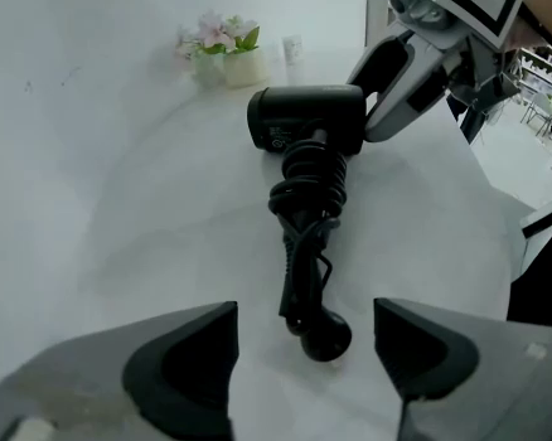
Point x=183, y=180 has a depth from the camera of 231 mm.
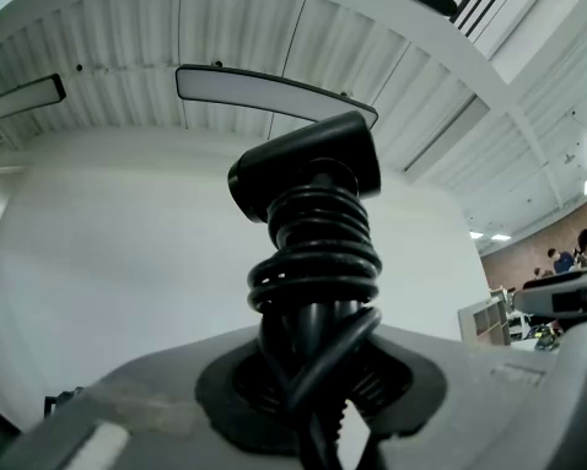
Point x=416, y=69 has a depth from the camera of 842 mm.
